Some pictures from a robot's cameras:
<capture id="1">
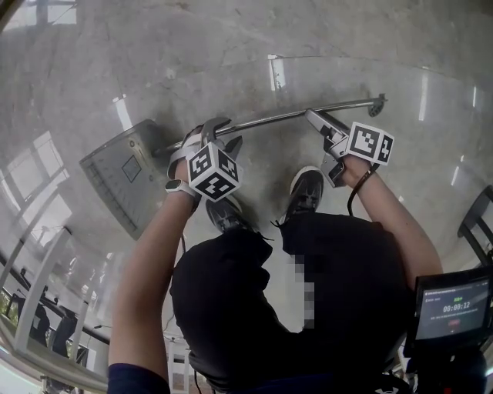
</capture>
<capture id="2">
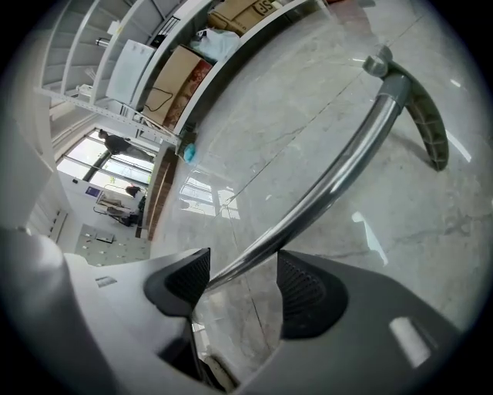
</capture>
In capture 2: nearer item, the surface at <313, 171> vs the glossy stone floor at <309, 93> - The surface at <313, 171>.
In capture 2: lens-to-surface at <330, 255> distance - 9.5 cm.
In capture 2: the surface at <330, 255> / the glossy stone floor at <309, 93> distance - 26.5 cm.
